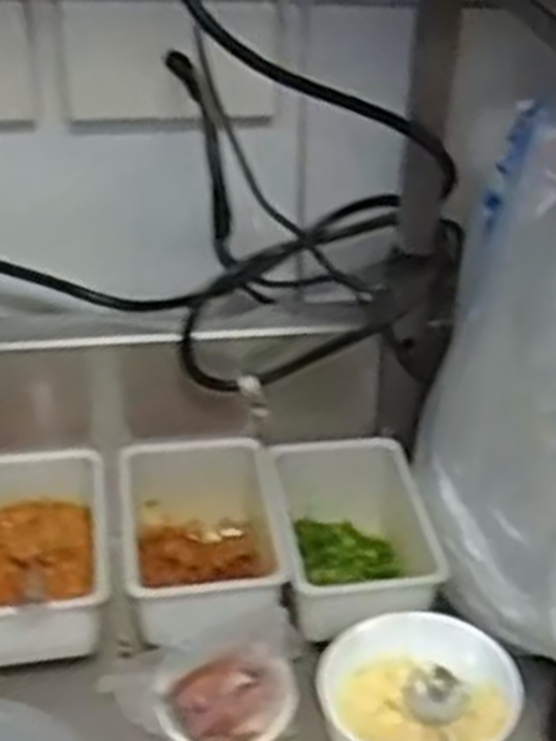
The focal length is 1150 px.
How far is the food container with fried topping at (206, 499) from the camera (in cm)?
71.4
